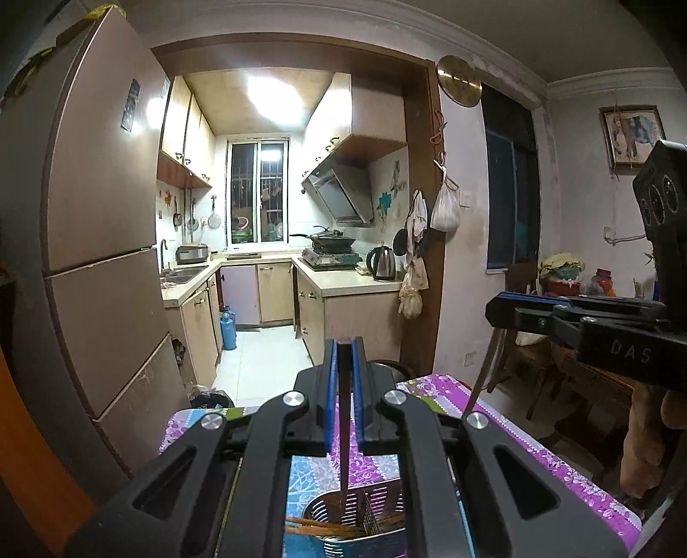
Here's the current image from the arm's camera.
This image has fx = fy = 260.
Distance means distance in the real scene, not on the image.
straight-line distance point 290,331 to point 530,410 - 2.38 m
depth at the floral tablecloth seen at 537,447 - 0.36 m
estimated depth of point 290,331 - 2.80 m
depth to point 317,347 - 1.80 m
farther of point 328,81 and point 530,410 - Point 328,81
depth of point 461,397 - 0.59 m
farther from lens, point 164,133 or point 281,324 - Point 281,324
